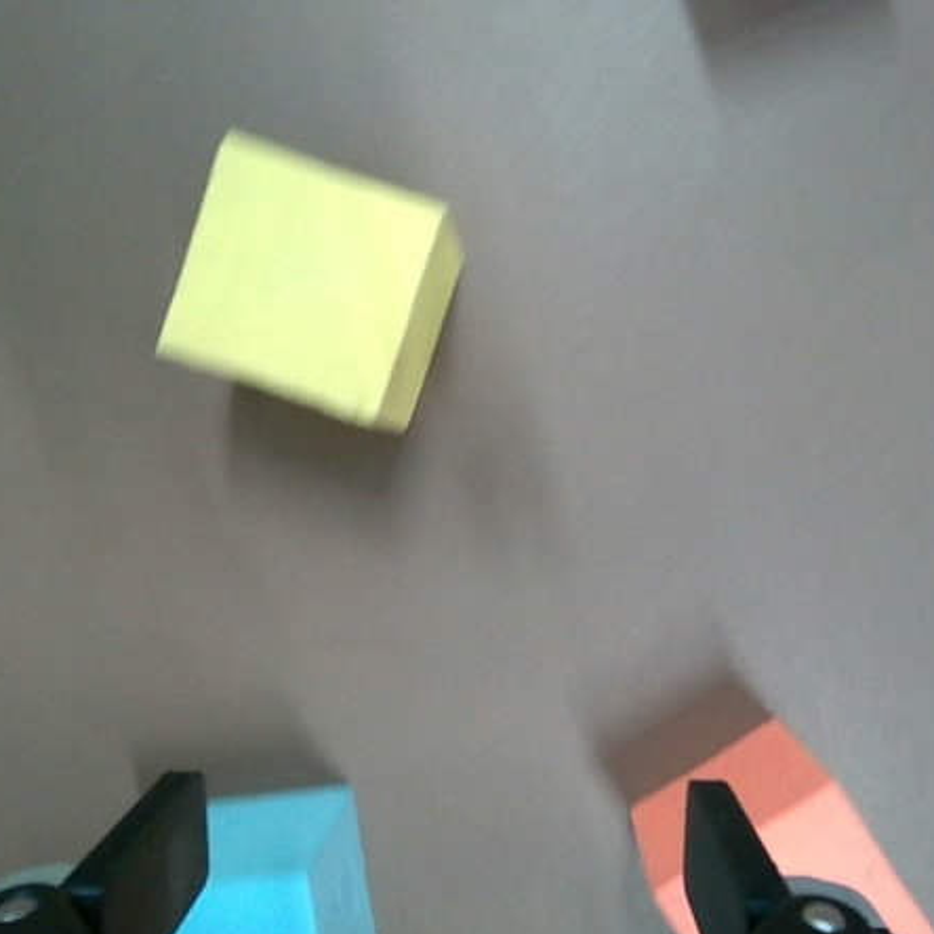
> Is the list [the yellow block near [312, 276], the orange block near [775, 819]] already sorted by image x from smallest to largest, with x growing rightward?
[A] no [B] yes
[B] yes
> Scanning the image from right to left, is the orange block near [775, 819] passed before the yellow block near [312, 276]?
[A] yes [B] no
[A] yes
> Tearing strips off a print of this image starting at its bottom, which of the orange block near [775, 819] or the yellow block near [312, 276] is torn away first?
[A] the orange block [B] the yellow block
[A] the orange block
